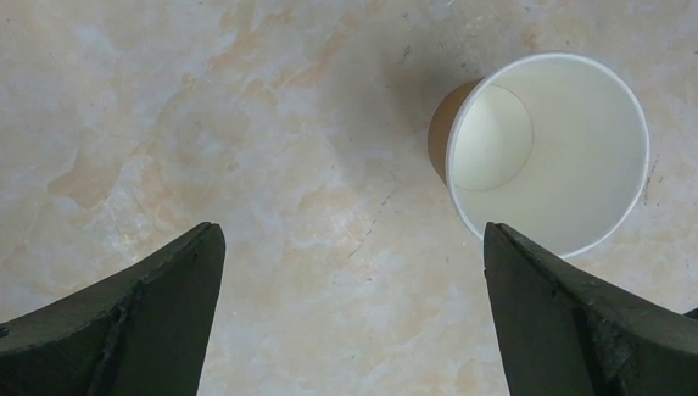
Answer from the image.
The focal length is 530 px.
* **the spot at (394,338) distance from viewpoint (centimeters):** 32.9
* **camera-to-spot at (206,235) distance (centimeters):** 13.6
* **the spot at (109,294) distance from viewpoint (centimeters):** 9.4
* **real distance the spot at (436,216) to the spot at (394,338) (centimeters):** 8.1
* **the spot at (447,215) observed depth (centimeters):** 31.5
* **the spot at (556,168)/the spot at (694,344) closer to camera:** spot at (694,344)
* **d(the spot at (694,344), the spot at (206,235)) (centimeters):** 10.6
